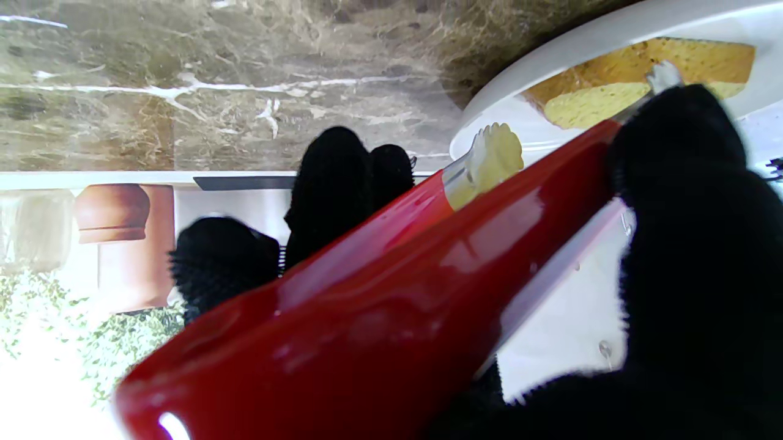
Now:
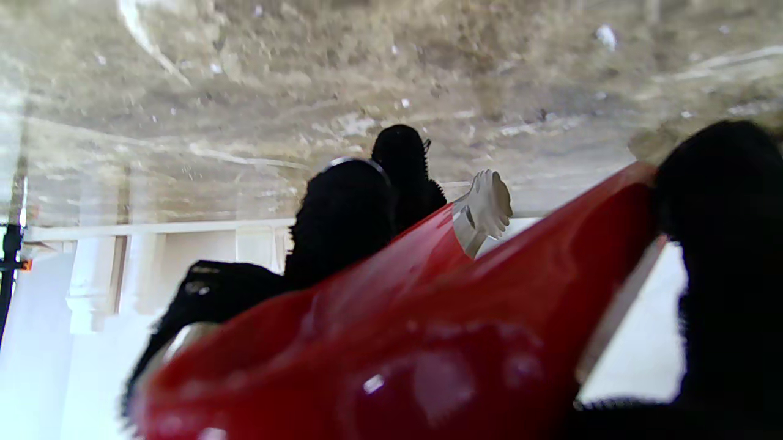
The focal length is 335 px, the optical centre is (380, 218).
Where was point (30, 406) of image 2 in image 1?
out of view
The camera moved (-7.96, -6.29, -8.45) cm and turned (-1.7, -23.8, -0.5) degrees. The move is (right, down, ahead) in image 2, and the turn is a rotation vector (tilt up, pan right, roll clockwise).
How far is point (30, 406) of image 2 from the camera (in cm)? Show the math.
In image 1: out of view, so can't triangulate
Depth ≈ 59.6 cm
